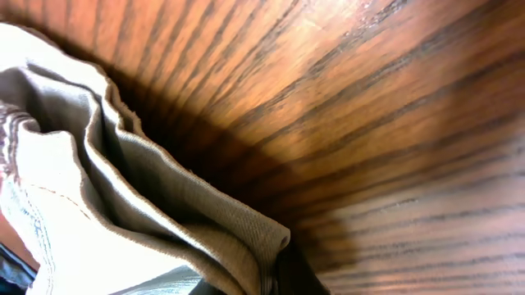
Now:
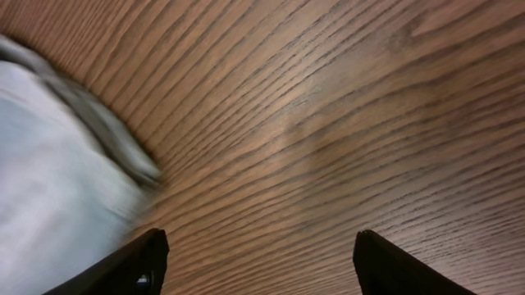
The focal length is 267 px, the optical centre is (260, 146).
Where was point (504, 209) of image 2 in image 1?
out of view
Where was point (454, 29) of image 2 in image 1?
out of view
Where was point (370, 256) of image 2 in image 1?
on the gripper
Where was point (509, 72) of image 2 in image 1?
out of view
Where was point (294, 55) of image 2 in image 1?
out of view
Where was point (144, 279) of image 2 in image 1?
on the gripper
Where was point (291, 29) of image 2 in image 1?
out of view
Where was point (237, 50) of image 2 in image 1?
out of view
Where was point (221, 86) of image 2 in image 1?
out of view
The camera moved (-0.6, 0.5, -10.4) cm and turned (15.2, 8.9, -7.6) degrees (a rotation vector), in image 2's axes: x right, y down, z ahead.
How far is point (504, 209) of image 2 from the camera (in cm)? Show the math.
In image 1: out of view, so can't triangulate
Depth by eye ≈ 13.5 cm
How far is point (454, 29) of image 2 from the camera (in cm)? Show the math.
In image 1: out of view, so can't triangulate
Depth by eye ≈ 12.3 cm
